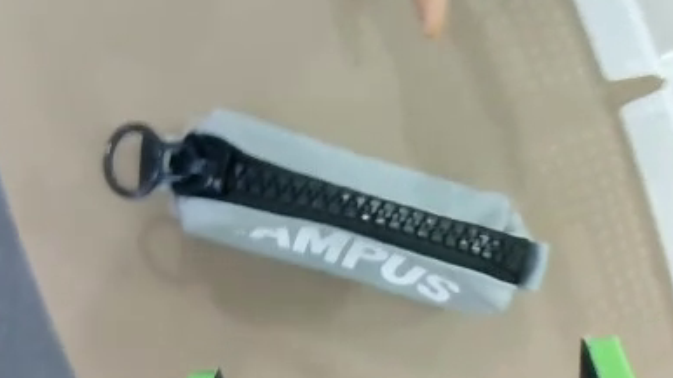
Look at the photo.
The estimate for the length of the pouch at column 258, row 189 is 11 inches.
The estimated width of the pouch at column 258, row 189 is 3 inches.
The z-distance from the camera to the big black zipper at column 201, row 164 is 12 inches.
